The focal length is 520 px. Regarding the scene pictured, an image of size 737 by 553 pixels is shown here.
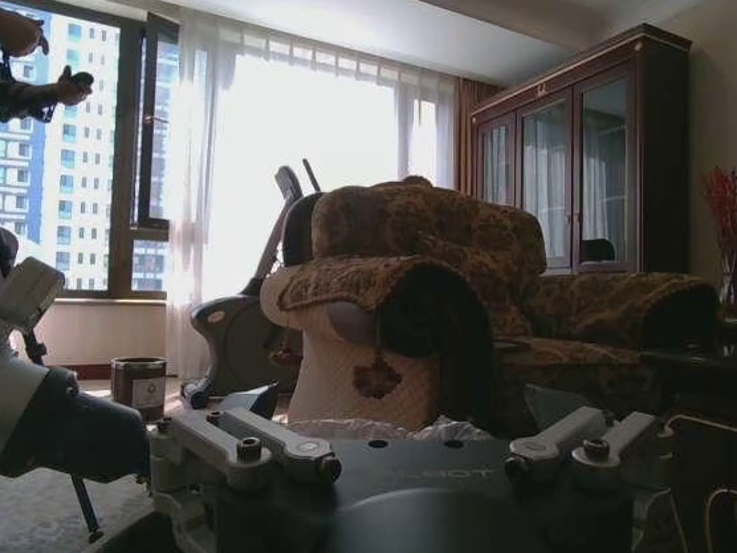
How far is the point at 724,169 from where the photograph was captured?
8.485ft

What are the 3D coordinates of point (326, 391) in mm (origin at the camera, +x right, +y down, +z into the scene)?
(-112, 312, 1404)

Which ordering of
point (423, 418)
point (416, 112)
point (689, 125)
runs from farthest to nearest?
point (416, 112)
point (689, 125)
point (423, 418)

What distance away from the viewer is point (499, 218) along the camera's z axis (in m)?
1.950

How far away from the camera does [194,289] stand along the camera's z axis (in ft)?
10.263

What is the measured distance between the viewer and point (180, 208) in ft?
10.090

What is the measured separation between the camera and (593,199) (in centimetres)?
295.1

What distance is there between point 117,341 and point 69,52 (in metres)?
1.722

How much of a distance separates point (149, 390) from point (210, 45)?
221.6cm

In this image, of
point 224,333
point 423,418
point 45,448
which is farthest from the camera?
point 224,333

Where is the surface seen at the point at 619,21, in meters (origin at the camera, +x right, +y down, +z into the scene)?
(1.591, -1.614, 3.207)

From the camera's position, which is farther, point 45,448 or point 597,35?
point 597,35

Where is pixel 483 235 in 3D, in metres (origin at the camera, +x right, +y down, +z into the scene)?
(0.419, -0.150, 1.881)

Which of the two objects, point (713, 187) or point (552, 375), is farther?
point (713, 187)

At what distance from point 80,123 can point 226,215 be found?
0.966 m

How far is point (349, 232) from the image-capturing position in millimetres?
1636

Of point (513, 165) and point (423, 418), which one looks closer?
point (423, 418)

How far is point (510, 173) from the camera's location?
3499 mm

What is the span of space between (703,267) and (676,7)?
1.509 meters

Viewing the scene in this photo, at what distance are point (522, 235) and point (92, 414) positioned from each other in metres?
1.838

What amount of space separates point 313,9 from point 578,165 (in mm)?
1833

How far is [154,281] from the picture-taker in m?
3.202

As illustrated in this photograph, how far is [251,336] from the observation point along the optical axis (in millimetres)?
2360
